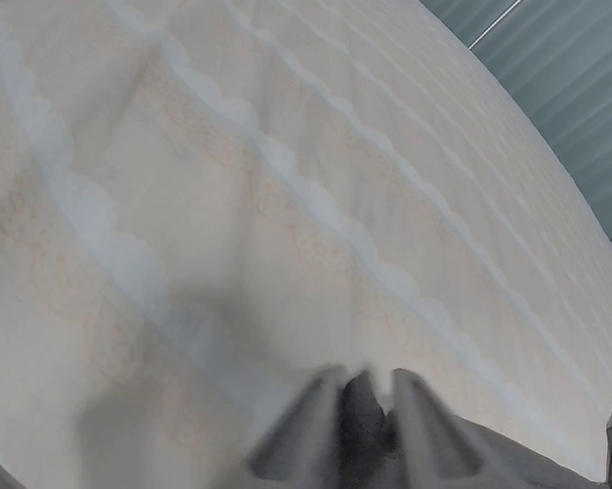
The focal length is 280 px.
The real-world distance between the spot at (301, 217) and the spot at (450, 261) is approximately 3.9 in.
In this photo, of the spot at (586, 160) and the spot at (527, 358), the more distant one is the spot at (586, 160).
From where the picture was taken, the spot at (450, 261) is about 6.1 in away.
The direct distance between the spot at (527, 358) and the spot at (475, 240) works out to 3.8 in.
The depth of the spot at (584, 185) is 35.9 in.
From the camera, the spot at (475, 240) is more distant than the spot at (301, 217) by 2.3 in.
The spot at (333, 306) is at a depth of 4.4 in.
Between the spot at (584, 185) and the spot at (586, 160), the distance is 5.3 in.
